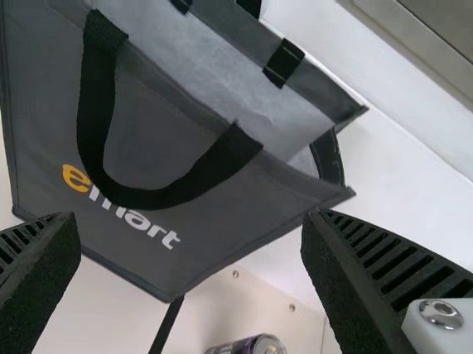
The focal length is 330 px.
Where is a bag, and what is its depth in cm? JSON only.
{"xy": [47, 124], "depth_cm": 30.7}
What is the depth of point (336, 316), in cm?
8.6
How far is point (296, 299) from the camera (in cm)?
67.2
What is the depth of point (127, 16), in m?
0.327
